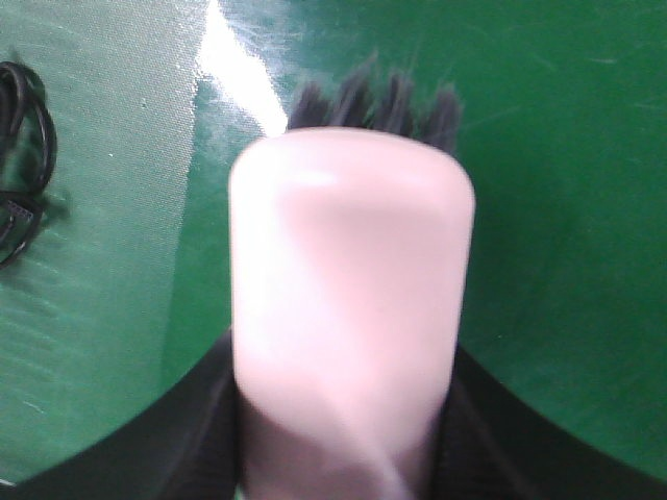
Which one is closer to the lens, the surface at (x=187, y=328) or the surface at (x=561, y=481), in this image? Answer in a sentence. That would be the surface at (x=561, y=481).
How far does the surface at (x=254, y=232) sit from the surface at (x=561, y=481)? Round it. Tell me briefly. Around 2 inches, point to point.
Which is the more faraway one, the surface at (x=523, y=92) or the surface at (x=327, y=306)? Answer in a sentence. The surface at (x=523, y=92) is more distant.
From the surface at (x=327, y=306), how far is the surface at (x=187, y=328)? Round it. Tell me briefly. 8 inches or so.
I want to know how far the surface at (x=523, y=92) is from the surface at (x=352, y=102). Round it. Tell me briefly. Best guess: 4 inches.
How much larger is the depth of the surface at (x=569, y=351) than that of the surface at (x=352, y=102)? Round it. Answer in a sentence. It's 4 inches farther away.
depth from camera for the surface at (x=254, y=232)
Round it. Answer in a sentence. That's 3 inches.
